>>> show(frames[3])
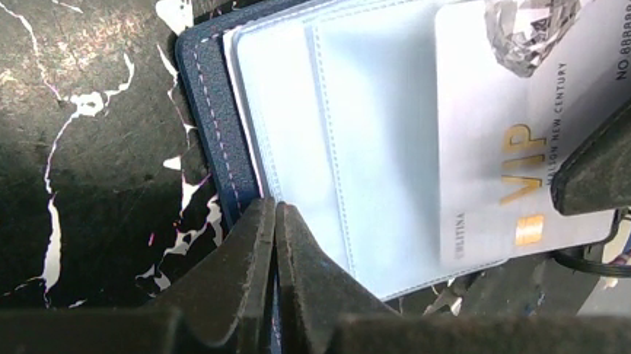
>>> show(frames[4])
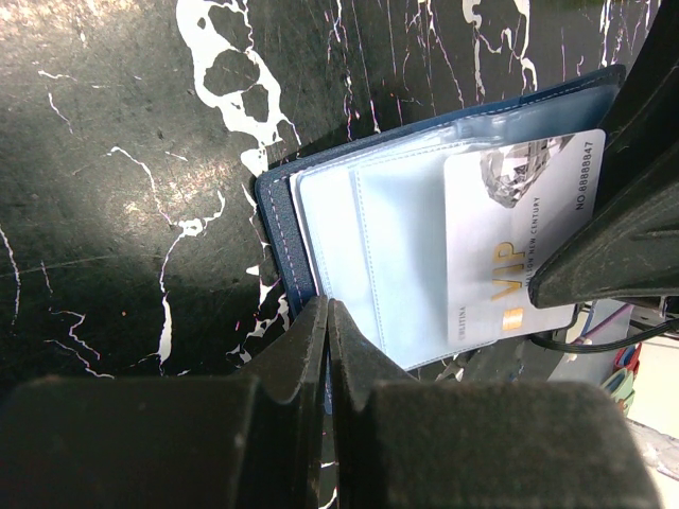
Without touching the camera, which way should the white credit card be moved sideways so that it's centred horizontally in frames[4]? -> Left.
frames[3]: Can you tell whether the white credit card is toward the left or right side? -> Right.
